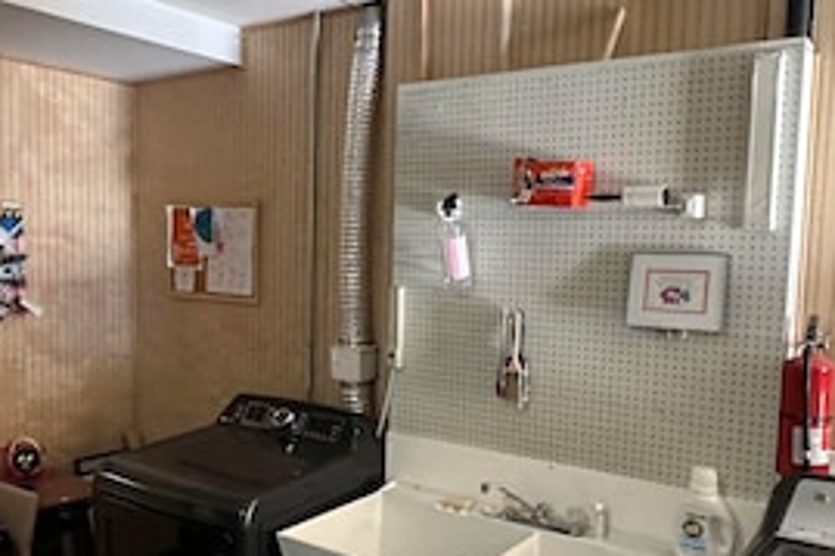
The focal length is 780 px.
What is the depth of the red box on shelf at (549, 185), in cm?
202.5
